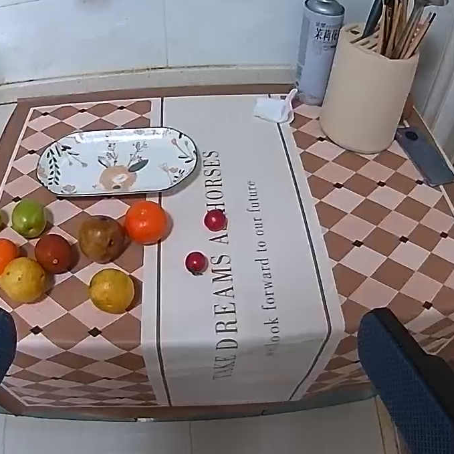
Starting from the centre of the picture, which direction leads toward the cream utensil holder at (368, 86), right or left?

Right

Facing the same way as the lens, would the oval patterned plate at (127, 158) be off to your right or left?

Left

